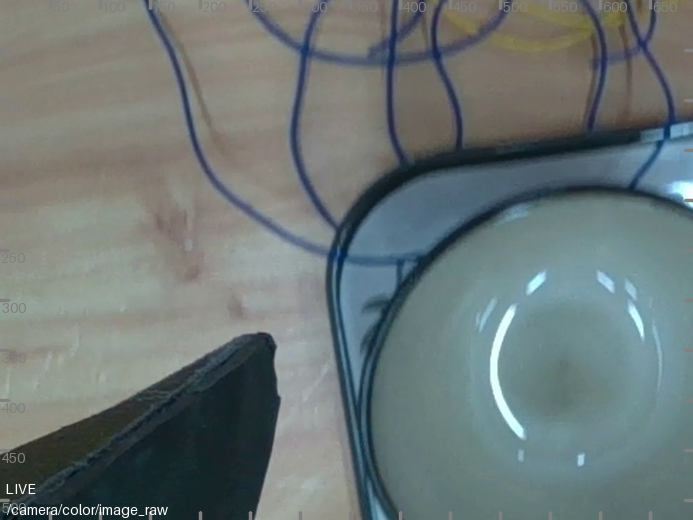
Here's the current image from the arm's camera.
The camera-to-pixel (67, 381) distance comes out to three hundred forty-one millimetres.
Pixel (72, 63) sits three hundred twenty-seven millimetres from the camera.
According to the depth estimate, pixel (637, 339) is two hundred ninety-eight millimetres from the camera.
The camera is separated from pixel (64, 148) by three hundred thirty-one millimetres.
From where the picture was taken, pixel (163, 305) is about three hundred thirty-four millimetres away.
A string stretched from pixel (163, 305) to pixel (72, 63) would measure eighty-six millimetres.
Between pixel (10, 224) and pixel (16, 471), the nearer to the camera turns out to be pixel (16, 471).
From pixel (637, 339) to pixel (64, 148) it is two hundred two millimetres.
